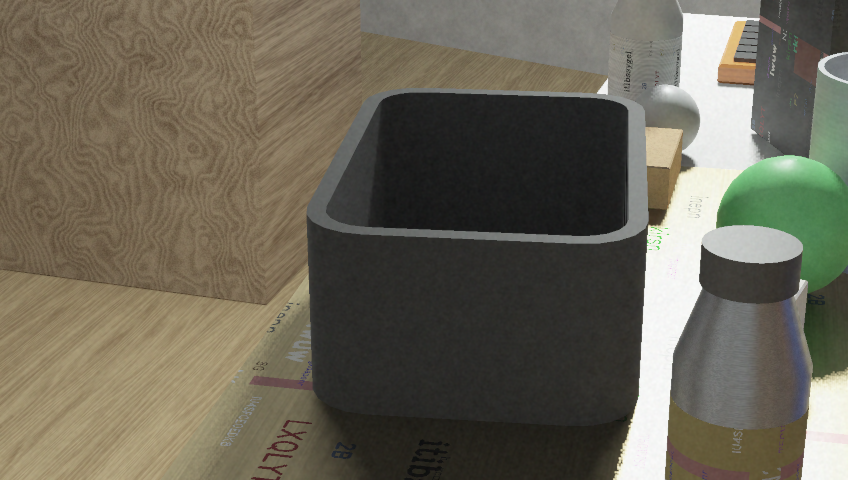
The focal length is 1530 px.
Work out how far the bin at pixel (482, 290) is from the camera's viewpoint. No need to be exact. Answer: The bin at pixel (482, 290) appears at a camera distance of 60 centimetres.
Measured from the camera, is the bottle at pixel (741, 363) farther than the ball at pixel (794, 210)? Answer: No
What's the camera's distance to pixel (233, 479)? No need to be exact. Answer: In camera coordinates, pixel (233, 479) has a depth of 58 centimetres.
